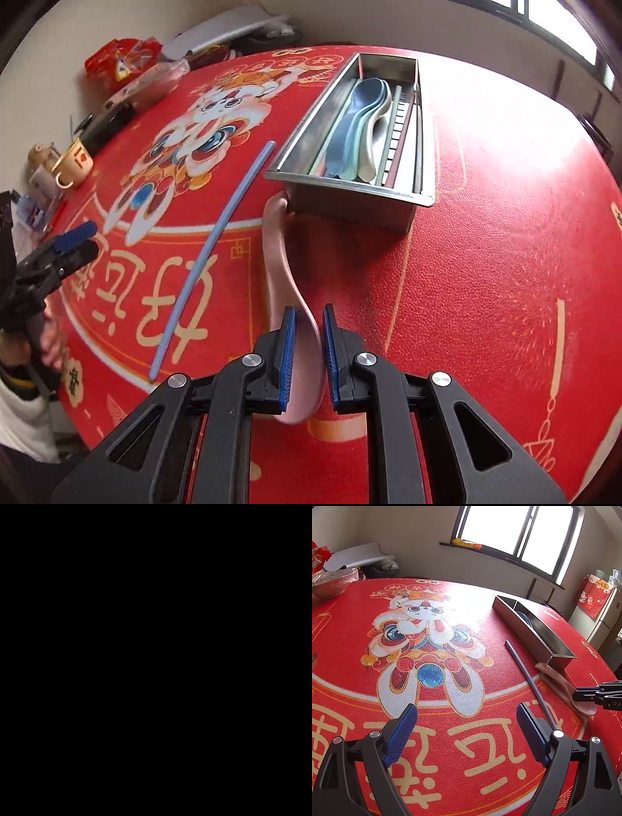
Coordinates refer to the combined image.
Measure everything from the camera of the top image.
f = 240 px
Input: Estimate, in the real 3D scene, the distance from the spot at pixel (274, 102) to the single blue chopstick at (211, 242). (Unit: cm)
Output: Best guess: 21.7 cm.
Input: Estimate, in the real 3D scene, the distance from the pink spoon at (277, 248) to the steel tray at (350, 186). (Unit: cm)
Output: Best guess: 5.9 cm.
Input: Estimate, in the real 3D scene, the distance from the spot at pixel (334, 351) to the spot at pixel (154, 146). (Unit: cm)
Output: Best guess: 37.9 cm.
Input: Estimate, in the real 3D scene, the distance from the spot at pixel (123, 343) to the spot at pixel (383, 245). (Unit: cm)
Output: Best guess: 21.4 cm.
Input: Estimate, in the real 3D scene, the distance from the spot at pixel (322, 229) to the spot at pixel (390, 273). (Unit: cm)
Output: Best guess: 5.4 cm.
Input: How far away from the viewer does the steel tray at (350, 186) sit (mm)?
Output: Maybe 120 mm.
